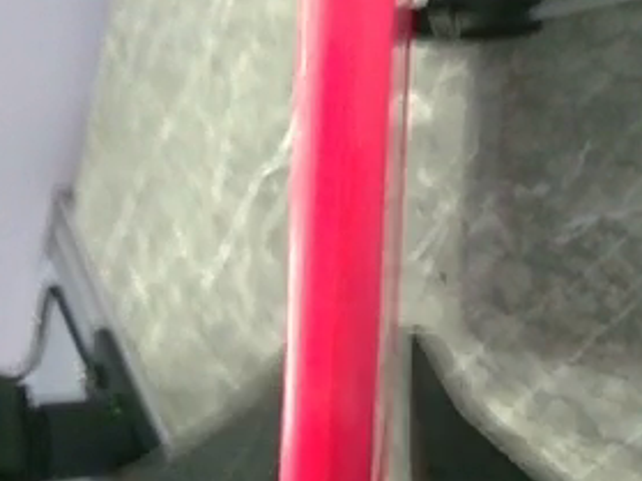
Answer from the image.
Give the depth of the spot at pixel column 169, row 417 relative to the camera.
635 mm from the camera.
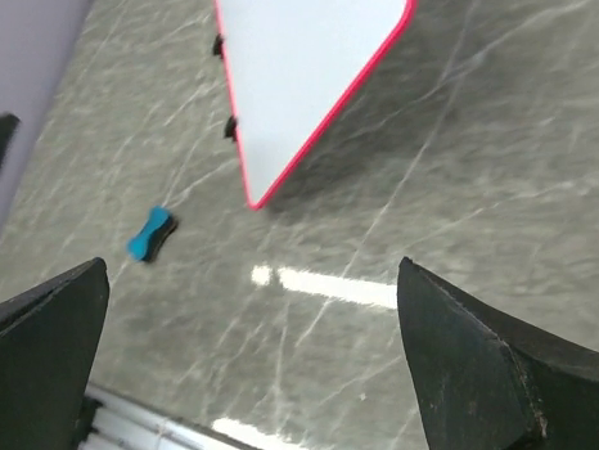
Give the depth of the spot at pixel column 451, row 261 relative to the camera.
478 mm from the camera.
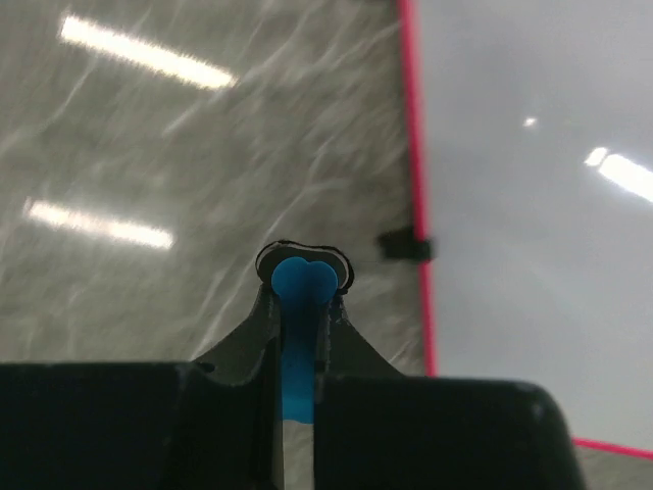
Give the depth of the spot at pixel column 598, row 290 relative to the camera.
213 mm from the camera.
